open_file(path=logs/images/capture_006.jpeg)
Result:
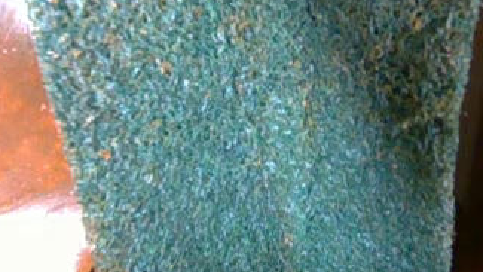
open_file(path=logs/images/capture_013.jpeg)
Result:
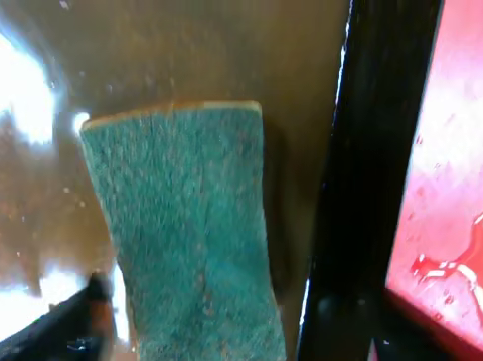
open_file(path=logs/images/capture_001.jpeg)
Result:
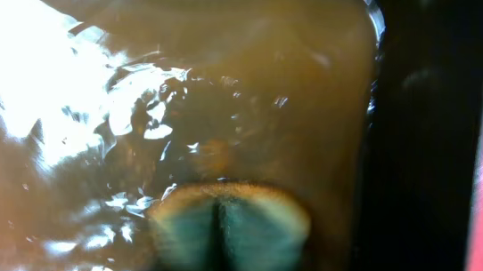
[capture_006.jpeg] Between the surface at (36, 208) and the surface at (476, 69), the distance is 8.3 cm.
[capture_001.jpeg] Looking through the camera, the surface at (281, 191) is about 9.8 cm away.
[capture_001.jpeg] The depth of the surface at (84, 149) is 9.4 cm.
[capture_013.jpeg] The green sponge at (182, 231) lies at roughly 10.1 cm from the camera.
